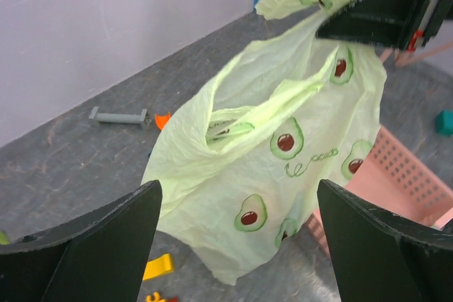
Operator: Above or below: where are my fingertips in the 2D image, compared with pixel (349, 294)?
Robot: above
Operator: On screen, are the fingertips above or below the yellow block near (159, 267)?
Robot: above
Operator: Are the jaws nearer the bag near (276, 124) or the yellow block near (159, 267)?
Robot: closer: the bag
